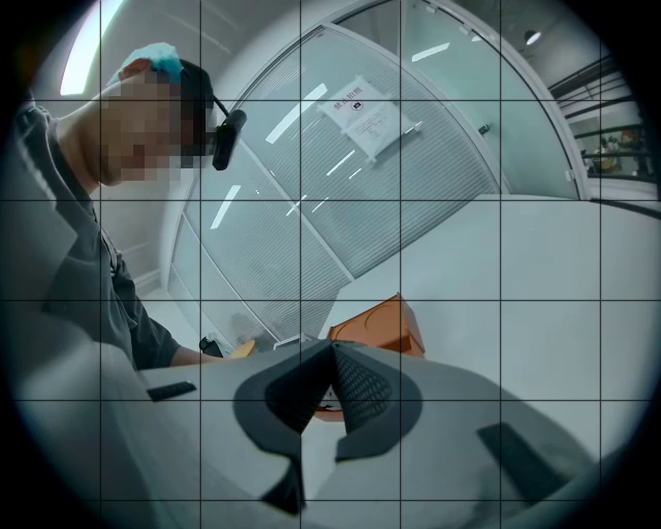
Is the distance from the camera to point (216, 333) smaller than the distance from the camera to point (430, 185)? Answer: No
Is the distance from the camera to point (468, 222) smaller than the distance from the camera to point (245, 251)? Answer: Yes
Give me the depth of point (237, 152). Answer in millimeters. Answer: 932
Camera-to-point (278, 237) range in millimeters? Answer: 1073
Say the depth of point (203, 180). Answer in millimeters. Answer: 1098
